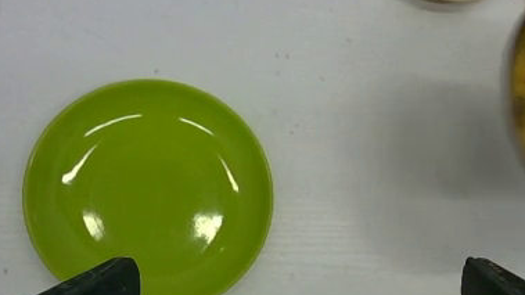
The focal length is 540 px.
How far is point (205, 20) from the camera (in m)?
0.382
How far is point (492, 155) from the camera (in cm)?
43.2
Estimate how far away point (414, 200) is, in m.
0.404
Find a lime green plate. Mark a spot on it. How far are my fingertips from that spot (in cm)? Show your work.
Where the fingertips would meet: pixel (298, 270), depth ≈ 14.9 cm
Lime green plate: pixel (147, 172), depth ≈ 34.6 cm
Ahead = object depth − fingertip depth = 34.6 − 14.9 = 19.7 cm
Right of the fingertips ≈ -10.4 cm
Down from the fingertips ≈ -4.1 cm
Straight-line distance = √(ahead² + right² + down²) = √(19.7² + (-10.4)² + (-4.1)²) = 22.7 cm
